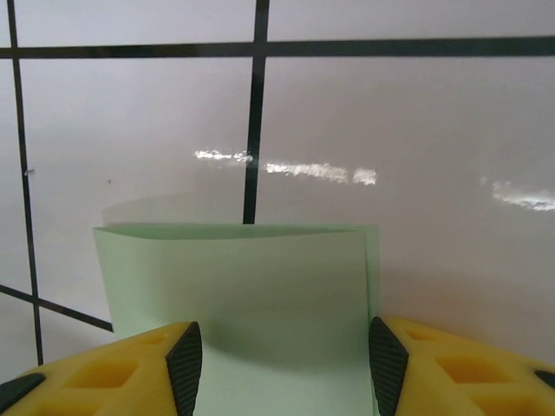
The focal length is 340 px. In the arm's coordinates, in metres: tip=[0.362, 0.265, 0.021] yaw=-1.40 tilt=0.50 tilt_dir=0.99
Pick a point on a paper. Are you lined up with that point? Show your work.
Paper: pixel (276, 296)
Spot straight below the gripper: (295, 324)
Gap right in the image ~ -0.006 m
Gap up in the image ~ 0.008 m
Image right, in the arm's axes = (cos(yaw), sin(yaw)) = (cos(-1.40), sin(-1.40)) = (0.170, -0.985)
Image up, in the arm's axes = (-sin(yaw), cos(yaw)) = (0.985, 0.170)
Move = gap right * image right + gap up * image up = -0.006 * (0.170, -0.985) + 0.008 * (0.985, 0.170) = (0.007, 0.007) m
New position = tip + move = (0.362, 0.265) + (0.007, 0.007) = (0.369, 0.272) m
Distance to move = sqrt(0.007**2 + 0.007**2) = 0.010 m
Lined up (within 0.02 m)? 0.010 < 0.02, so yes
